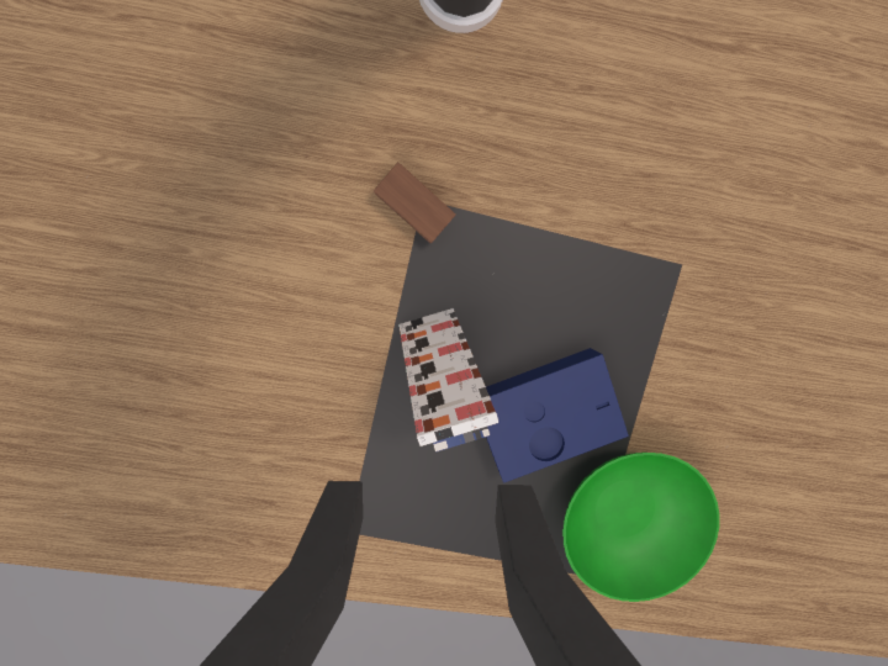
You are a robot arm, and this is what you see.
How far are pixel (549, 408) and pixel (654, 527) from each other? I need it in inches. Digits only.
8.6

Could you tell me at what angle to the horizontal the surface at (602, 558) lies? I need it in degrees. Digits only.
39

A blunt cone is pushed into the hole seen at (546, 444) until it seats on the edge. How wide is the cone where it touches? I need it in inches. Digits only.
1.6

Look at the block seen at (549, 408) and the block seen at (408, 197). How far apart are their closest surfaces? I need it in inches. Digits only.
6.8

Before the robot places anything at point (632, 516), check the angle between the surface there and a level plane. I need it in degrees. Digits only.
0

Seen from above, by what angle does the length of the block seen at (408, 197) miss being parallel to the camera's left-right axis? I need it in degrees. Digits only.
41

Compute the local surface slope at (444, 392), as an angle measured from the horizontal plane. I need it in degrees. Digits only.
71

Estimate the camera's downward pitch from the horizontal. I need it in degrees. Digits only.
81

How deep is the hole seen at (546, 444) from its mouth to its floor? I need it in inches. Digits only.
0.3

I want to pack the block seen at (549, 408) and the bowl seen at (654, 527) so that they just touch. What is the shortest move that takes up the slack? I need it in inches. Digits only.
0.7

